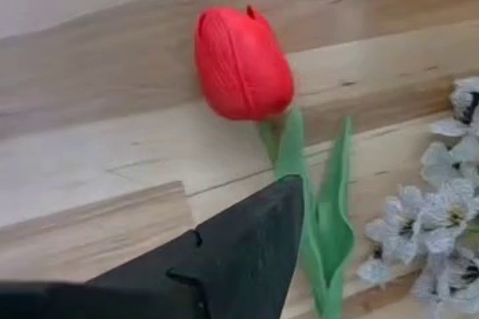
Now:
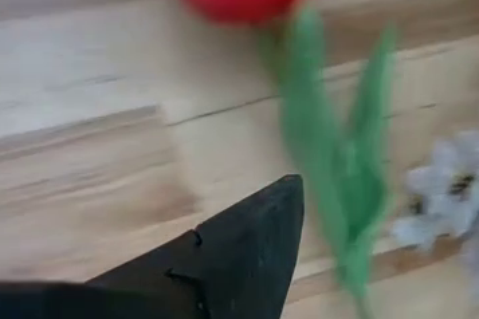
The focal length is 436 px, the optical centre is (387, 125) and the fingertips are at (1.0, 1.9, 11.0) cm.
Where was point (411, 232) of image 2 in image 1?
[373, 273]
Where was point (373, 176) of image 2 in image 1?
[342, 227]
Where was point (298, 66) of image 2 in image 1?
[287, 147]
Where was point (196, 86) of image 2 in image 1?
[212, 164]
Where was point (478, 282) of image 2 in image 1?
[429, 314]
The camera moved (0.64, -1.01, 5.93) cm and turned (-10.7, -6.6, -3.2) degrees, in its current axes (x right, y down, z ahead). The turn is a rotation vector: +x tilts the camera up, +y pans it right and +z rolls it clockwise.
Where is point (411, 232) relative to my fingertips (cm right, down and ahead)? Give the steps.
In image 1: (373, 273)
Lens distortion: small
Corrected for the turn = (373, 273) rotated by (10.7, 6.6, 3.2) degrees = (417, 187)
Shift in y = 187 − 232 = -45 px
Pixels from centre = 187 − 125 = 62 px
Depth = (focal length × move down − pixels from centre × move ahead) / shift = (436 × (-1.01) − 62 × 5.93) / (-45) = (-440.36 − 367.66) / (-45) = -808.02 / (-45) = 18.0 cm
Right of the camera = (x − centre x) × depth / focal length = (411 − 387) × 18.0 / 436 = 1.0 cm
Down from the camera = (y − centre y) × depth / focal length = (232 − 125) × 18.0 / 436 = 4.4 cm
From the fingertips = (right, down, depth) − fingertips = (1.0, 4.4, 18.0) − (1.0, 1.9, 11.0) = (0.0, 2.5, 7.0) cm
Would the fingertips close on that exact spot? no
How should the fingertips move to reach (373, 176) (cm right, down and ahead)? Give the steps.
In image 1: (342, 227)
Lens distortion: small
Corrected for the turn = (342, 227) rotated by (10.7, 6.6, 3.2) degrees = (390, 142)
Shift in y = 142 − 176 = -34 px
Pixels from centre = 142 − 125 = 17 px
Depth = (focal length × move down − pixels from centre × move ahead) / shift = (436 × (-1.01) − 17 × 5.93) / (-34) = (-440.36 − 100.81) / (-34) = -541.17 / (-34) = 15.9 cm
Right of the camera = (x − centre x) × depth / focal length = (373 − 387) × 15.9 / 436 = -0.5 cm
Down from the camera = (y − centre y) × depth / focal length = (176 − 125) × 15.9 / 436 = 1.9 cm
From the fingertips = (right, down, depth) − fingertips = (-0.5, 1.9, 15.9) − (1.0, 1.9, 11.0) = (-1.5, 0.0, 4.9) cm
Would the fingertips close on that exact spot? no
